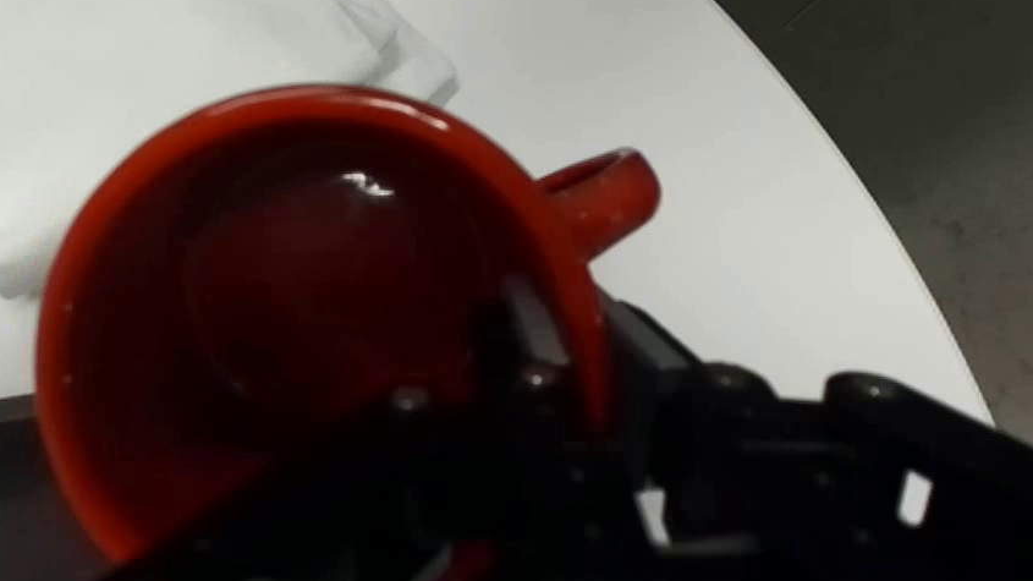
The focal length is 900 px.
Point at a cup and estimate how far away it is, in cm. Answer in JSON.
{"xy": [294, 244], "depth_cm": 20.2}
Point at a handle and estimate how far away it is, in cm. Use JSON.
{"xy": [603, 191], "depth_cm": 18.3}
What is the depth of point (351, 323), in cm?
20.5
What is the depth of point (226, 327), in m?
0.202
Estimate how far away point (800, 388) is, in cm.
30.4
